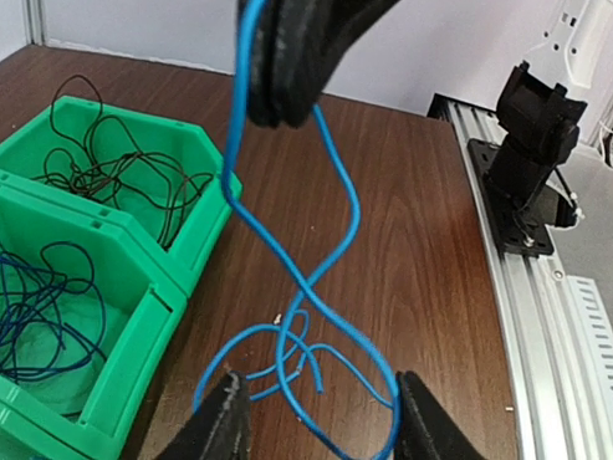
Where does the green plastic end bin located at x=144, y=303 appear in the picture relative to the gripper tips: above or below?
above
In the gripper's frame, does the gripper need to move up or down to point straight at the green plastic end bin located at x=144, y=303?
down
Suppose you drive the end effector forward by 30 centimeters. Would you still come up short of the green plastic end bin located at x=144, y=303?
no
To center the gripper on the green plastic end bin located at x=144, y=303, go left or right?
left
